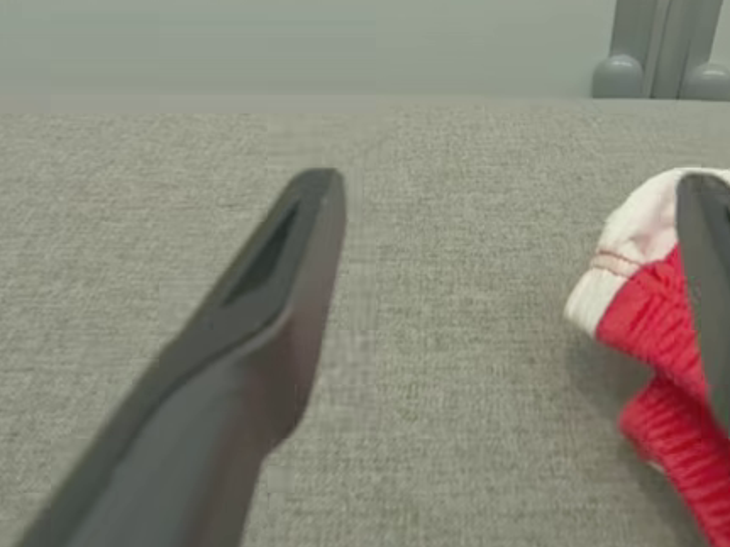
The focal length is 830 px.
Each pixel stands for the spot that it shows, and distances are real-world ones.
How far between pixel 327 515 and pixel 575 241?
104mm

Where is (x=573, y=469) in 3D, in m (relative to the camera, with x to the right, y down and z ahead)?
(0.043, 0.040, 0.171)

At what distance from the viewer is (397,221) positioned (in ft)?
0.780

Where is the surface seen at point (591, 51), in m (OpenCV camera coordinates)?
(0.171, -0.167, 0.594)

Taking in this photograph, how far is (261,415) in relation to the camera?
0.081 metres

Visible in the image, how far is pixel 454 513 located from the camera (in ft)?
0.542

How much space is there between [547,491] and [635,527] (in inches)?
0.71

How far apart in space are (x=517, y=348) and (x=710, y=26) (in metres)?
0.471

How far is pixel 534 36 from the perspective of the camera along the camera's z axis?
59.0 cm

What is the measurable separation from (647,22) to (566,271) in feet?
1.416

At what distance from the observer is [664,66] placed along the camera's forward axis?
1.946 feet

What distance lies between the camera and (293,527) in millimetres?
166

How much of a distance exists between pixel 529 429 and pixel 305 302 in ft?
0.346

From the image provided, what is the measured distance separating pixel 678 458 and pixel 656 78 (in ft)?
1.683

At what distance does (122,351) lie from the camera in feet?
0.669

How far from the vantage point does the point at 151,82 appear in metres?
0.638

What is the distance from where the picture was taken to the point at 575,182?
251mm

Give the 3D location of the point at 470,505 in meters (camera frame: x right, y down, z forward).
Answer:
(0.021, 0.045, 0.167)

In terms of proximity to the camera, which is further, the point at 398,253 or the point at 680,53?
the point at 680,53
